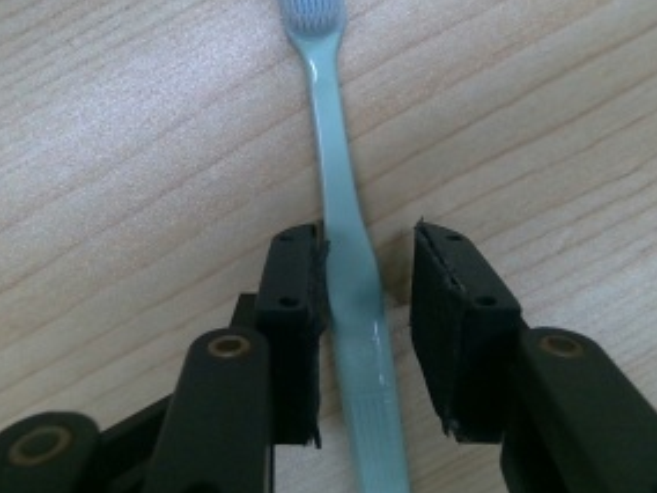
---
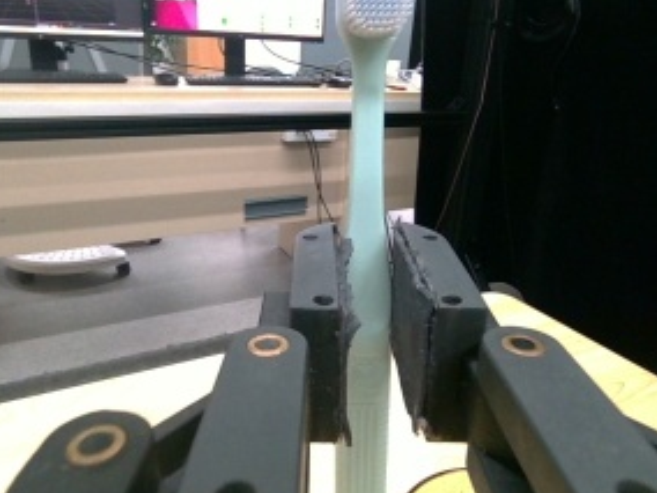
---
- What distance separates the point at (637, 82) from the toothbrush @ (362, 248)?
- 1292 millimeters.
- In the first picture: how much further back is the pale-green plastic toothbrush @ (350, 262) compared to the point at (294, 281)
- 26 millimeters.
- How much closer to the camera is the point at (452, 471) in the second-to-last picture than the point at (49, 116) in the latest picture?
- 812 millimeters.
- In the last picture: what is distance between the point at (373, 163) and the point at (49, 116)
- 1020 millimeters.
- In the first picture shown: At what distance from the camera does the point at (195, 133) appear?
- 105 millimeters.
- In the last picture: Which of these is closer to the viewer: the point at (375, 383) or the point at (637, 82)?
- The point at (375, 383).
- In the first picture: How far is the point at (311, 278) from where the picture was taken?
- 79 millimeters.
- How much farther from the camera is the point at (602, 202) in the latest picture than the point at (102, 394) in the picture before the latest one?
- 1142 millimeters.
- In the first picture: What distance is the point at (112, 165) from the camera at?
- 106 millimeters.
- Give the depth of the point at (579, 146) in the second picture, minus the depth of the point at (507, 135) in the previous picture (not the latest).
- 1188 millimeters.
